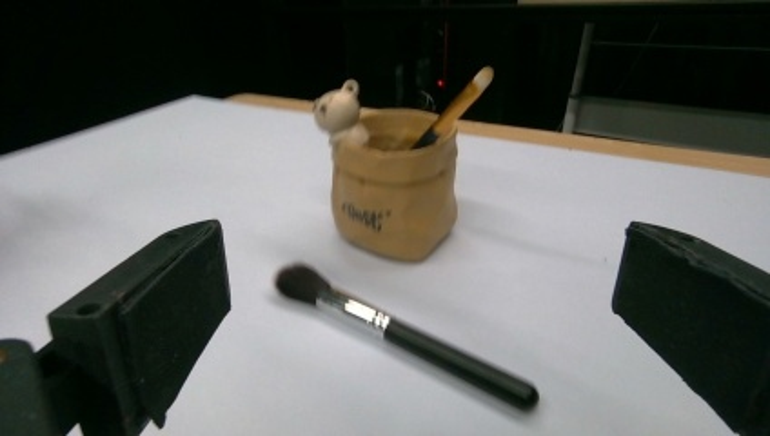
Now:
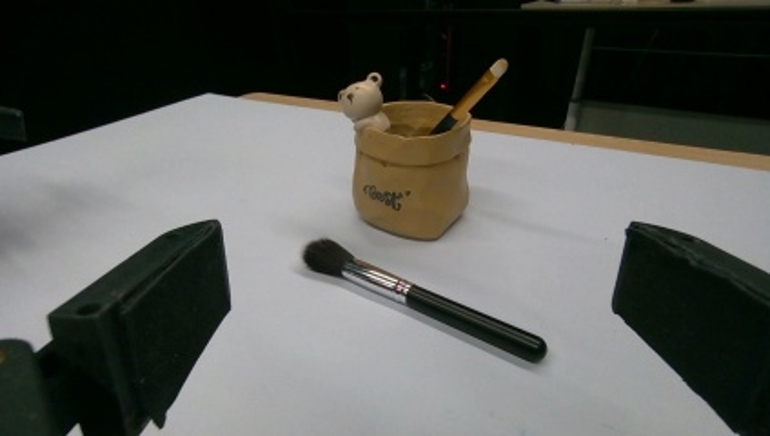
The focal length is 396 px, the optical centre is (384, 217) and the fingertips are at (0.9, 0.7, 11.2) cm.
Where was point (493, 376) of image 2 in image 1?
[478, 430]
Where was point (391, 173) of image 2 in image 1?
[370, 191]
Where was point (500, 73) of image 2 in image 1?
[485, 83]
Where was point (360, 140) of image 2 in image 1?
[337, 155]
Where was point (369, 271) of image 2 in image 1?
[345, 302]
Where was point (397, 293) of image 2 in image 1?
[375, 329]
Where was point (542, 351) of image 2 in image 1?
[533, 400]
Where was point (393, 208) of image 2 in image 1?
[373, 228]
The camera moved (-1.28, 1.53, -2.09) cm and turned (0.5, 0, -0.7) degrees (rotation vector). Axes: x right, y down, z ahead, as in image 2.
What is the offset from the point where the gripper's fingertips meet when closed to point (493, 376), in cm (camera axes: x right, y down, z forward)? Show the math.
In image 1: (478, 430)
Lens distortion: small
Corrected for the turn = (478, 430) rotated by (-0.5, 0, 0.7) degrees = (476, 436)
Parallax in y = 436 - 376 = 60 px
Pixels from centre = 436 - 217 = 219 px
Depth = (focal length × move down - pixels from centre × move ahead) / parallax = (396 × 1.53 - 219 × (-2.09)) / 60 = (605.88 - (-457.71)) / 60 = 1063.59 / 60 = 17.7 cm
Right of the camera = (x - centre x) × depth / focal length = (493 - 384) × 17.7 / 396 = 4.9 cm
Down from the camera = (y - centre y) × depth / focal length = (376 - 217) × 17.7 / 396 = 7.1 cm
Offset = (right, down, depth) - fingertips = (4.9, 7.1, 17.7) - (0.9, 0.7, 11.2) = (4.0, 6.4, 6.5) cm
If I closed now, would that point be between the fingertips? no
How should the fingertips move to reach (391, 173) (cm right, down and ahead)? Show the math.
In image 1: (370, 191)
Lens distortion: small
Corrected for the turn = (370, 191) rotated by (-0.5, 0, 0.7) degrees = (370, 194)
Parallax in x = 370 - 391 = -21 px
Pixels from centre = 370 - 384 = -14 px
Depth = (focal length × move right - pixels from centre × move ahead) / parallax = (396 × (-1.28) - (-14) × (-2.09)) / (-21) = (-506.88 - 29.26) / (-21) = -536.14 / (-21) = 25.5 cm
Right of the camera = (x - centre x) × depth / focal length = (391 - 384) × 25.5 / 396 = 0.5 cm
Down from the camera = (y - centre y) × depth / focal length = (173 - 217) × 25.5 / 396 = -2.8 cm
Offset = (right, down, depth) - fingertips = (0.5, -2.8, 25.5) - (0.9, 0.7, 11.2) = (-0.4, -3.5, 14.3) cm
If I closed now, would that point be between the fingertips? no
